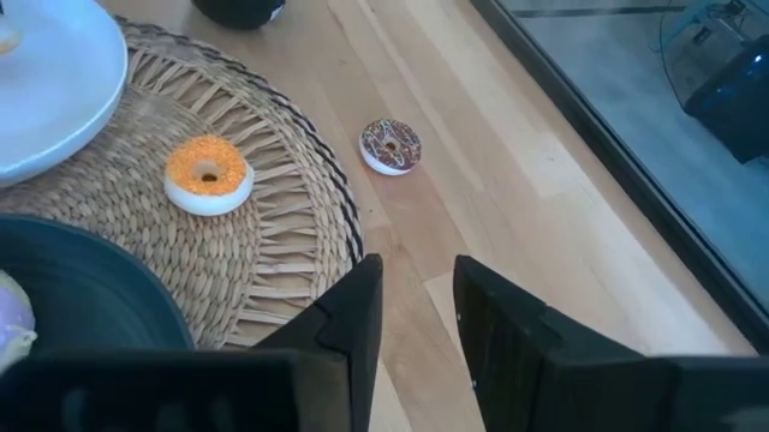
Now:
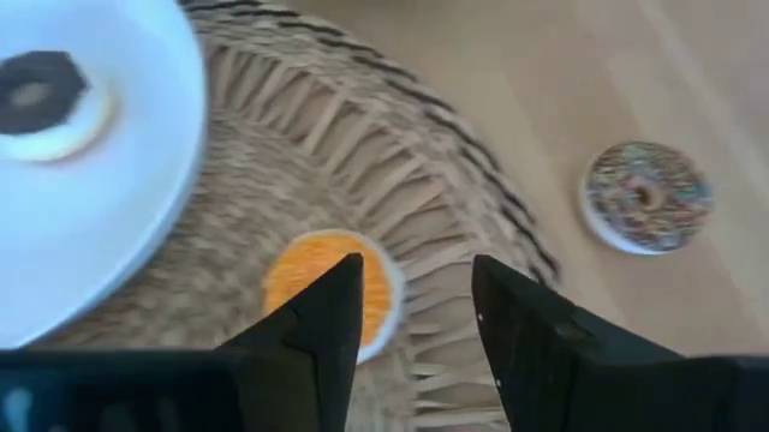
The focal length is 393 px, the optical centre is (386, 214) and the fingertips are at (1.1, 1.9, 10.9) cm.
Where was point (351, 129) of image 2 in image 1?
[224, 103]
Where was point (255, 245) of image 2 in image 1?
[155, 157]
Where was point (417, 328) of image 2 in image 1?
[262, 204]
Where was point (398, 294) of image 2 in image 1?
[251, 178]
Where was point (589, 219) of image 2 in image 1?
[363, 154]
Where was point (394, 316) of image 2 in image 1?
[246, 188]
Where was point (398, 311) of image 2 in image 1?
[249, 187]
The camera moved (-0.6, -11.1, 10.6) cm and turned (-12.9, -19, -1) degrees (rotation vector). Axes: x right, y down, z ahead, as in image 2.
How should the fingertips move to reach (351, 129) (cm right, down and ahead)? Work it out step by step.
In image 1: (224, 103)
Lens distortion: small
Without the rotation = (224, 103) rotated by (12.9, 19, 1) degrees = (358, 10)
Shift in y = 10 - 129 = -119 px
Pixels from centre = 10 - 214 = -204 px
Depth = (focal length * move down - pixels from centre * move ahead) / shift = (393 * (-11.1) - (-204) * 10.6) / (-119) = (-4362.3 - (-2162.4)) / (-119) = -2199.9 / (-119) = 18.5 cm
Right of the camera = (x - centre x) * depth / focal length = (351 - 386) * 18.5 / 393 = -1.6 cm
Down from the camera = (y - centre y) * depth / focal length = (129 - 214) * 18.5 / 393 = -4.0 cm
From the fingertips = (right, down, depth) - fingertips = (-1.6, -4.0, 18.5) - (1.1, 1.9, 10.9) = (-2.7, -5.9, 7.6) cm
If I closed now, would that point be between the fingertips? no
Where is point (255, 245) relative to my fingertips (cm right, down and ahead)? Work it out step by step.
In image 1: (155, 157)
Lens distortion: small
Without the rotation = (155, 157) rotated by (12.9, 19, 1) degrees = (301, 72)
Shift in y = 72 - 245 = -173 px
Pixels from centre = 72 - 214 = -142 px
Depth = (focal length * move down - pixels from centre * move ahead) / shift = (393 * (-11.1) - (-142) * 10.6) / (-173) = (-4362.3 - (-1505.2)) / (-173) = -2857.1 / (-173) = 16.5 cm
Right of the camera = (x - centre x) * depth / focal length = (255 - 386) * 16.5 / 393 = -5.5 cm
Down from the camera = (y - centre y) * depth / focal length = (245 - 214) * 16.5 / 393 = 1.3 cm
From the fingertips = (right, down, depth) - fingertips = (-5.5, 1.3, 16.5) - (1.1, 1.9, 10.9) = (-6.6, -0.6, 5.6) cm
If I closed now, would that point be between the fingertips? no
